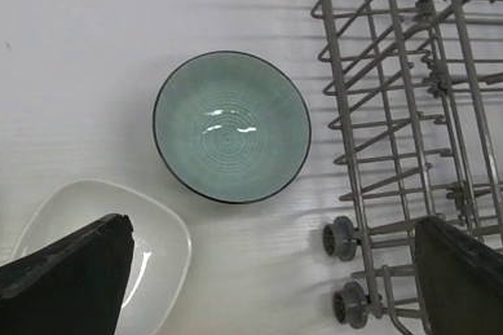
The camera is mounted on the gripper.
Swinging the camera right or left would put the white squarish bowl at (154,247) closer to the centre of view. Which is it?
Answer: Left.
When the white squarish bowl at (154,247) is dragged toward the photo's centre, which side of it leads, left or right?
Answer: Right.
